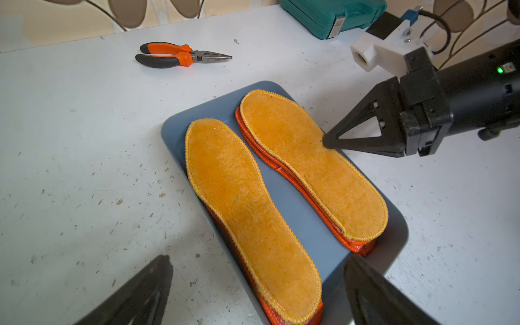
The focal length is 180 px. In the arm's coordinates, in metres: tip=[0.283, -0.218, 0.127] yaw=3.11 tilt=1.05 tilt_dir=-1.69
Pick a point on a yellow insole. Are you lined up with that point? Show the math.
Yellow insole: pixel (224, 176)
Going straight down, the gripper lands at: (244, 275)
Gap right in the picture ≈ -0.028 m
Gap up in the picture ≈ 0.091 m
Picture right, in the arm's axes = (cos(yaw), sin(yaw)) = (cos(3.11), sin(3.11)) = (-1.000, 0.032)
Picture up, in the arm's axes = (-sin(yaw), cos(yaw)) = (-0.032, -1.000)
Move = gap right · picture right + gap up · picture up = -0.028 · (-1.000, 0.032) + 0.091 · (-0.032, -1.000) = (0.025, -0.092) m
Goal = tip + move = (0.283, -0.218) + (0.025, -0.092) = (0.308, -0.310) m
Distance to move = √(0.025² + (-0.092)²) = 0.095 m
Lined up (within 0.02 m)? 0.095 ≥ 0.02, so no
